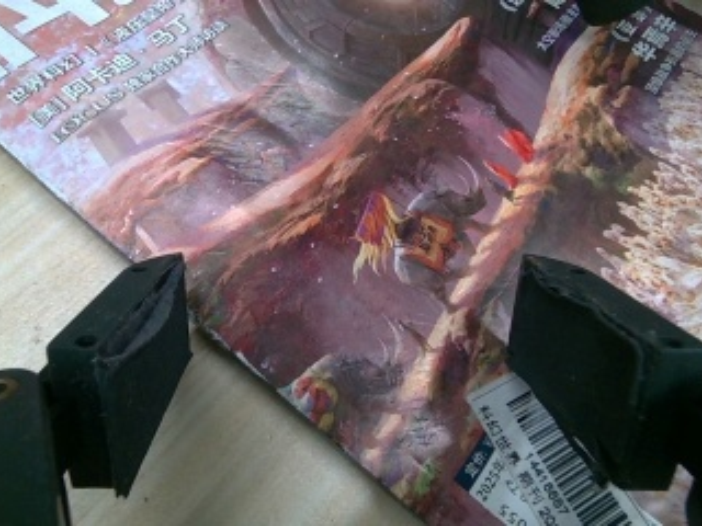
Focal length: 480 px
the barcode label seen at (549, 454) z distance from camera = 4.2 in.
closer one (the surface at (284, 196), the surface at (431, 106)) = The surface at (284, 196).
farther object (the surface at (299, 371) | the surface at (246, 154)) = The surface at (246, 154).
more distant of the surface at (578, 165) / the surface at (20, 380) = The surface at (578, 165).
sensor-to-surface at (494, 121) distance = 5.9 in.
